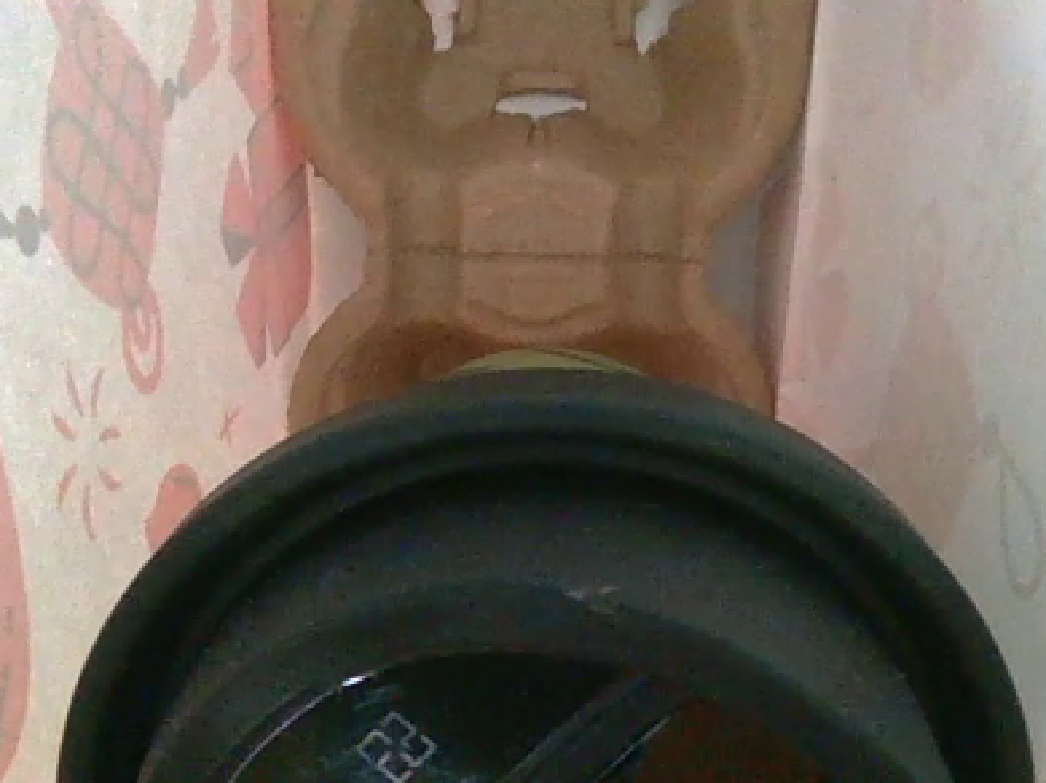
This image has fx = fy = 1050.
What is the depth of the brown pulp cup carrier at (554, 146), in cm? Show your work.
True size ≈ 9.9 cm
Endpoints: (309, 146), (784, 146)
Size in the image = 784 − 309 = 475 px
Depth = focal length × true size ÷ size in the image = 1050 × 9.9 ÷ 475 = 21.9 cm
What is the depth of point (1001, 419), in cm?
12.4
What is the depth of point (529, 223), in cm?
22.2
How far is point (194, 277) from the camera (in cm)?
17.6
